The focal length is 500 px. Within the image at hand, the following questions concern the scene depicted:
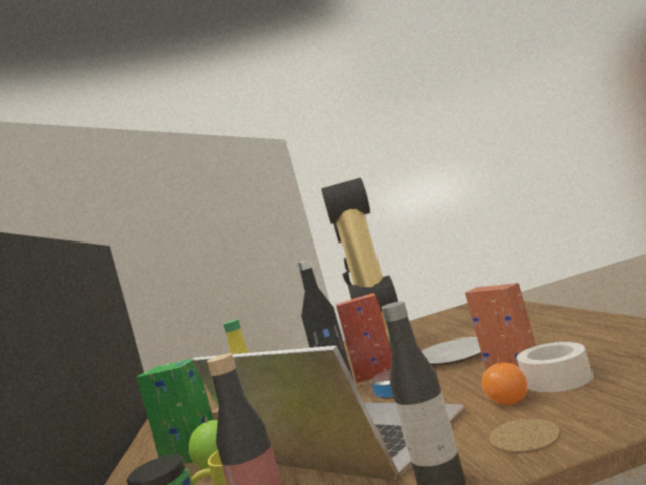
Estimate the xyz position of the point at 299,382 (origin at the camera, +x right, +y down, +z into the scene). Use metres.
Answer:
(-0.033, 0.192, 0.688)

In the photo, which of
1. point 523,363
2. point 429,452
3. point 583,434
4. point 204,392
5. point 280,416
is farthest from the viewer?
point 204,392

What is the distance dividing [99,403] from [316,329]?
0.521 m

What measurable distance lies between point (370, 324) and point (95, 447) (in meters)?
0.634

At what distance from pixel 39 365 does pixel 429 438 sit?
69.8cm

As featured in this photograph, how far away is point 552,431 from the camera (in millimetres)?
669

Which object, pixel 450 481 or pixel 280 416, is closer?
pixel 450 481

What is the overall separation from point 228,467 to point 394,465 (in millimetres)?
224

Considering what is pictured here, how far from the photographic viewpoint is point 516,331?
90.0 cm

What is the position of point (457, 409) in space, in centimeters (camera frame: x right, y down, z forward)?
(21.7, 26.9, 80.7)

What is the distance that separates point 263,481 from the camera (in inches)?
22.24

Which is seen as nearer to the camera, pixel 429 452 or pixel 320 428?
pixel 429 452

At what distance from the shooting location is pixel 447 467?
593 millimetres

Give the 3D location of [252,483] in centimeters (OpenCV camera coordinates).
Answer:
(-7.8, 26.9, 56.0)

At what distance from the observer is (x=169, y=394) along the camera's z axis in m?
0.932

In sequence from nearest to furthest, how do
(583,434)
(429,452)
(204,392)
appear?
1. (429,452)
2. (583,434)
3. (204,392)

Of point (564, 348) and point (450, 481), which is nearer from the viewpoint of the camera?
point (450, 481)

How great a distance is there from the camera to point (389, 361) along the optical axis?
114.2cm

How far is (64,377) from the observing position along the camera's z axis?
97.7cm

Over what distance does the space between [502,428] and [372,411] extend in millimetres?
251

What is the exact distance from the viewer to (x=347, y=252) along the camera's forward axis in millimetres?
1335

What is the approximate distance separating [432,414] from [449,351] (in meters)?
0.611

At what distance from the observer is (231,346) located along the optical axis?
92.9 centimetres
